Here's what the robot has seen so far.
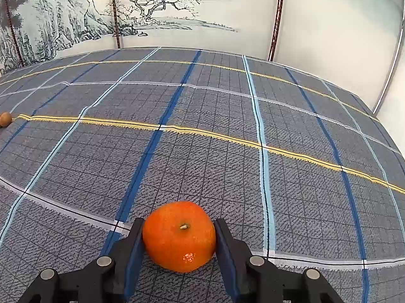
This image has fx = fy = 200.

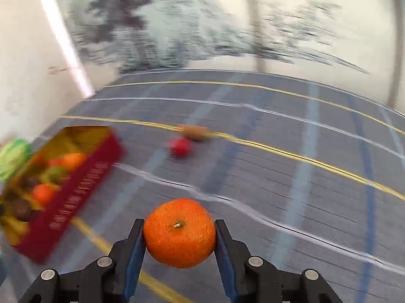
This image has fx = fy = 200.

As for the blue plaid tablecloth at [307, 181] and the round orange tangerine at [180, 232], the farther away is the blue plaid tablecloth.
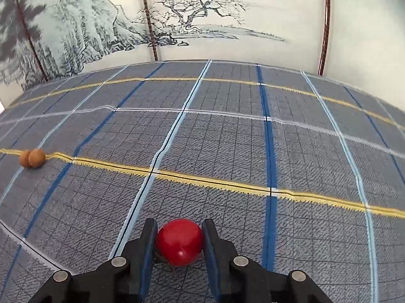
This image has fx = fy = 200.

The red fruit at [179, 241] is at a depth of 4.1 in.
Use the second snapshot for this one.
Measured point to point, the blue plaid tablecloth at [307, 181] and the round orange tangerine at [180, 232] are 7.4 in apart.
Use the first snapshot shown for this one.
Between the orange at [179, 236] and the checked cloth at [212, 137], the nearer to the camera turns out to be the orange.
